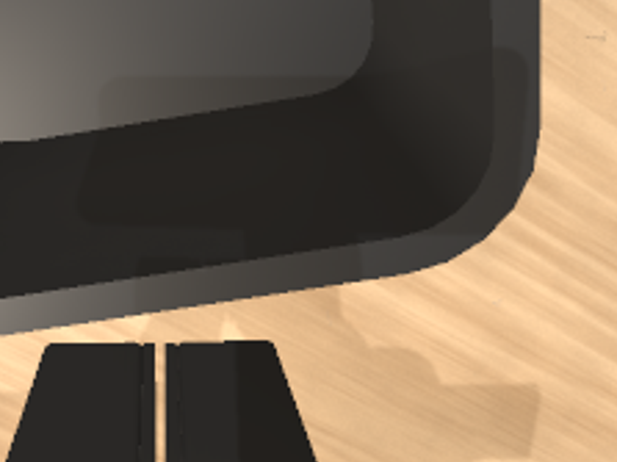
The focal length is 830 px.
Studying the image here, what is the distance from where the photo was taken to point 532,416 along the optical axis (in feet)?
0.97

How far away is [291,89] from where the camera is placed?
0.23 meters

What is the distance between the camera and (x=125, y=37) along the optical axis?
0.21m

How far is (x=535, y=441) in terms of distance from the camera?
302 mm

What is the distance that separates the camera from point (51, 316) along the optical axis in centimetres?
15.1

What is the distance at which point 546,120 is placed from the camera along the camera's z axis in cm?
24.8

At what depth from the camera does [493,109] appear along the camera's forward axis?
14.7cm

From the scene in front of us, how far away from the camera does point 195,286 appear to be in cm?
15.3
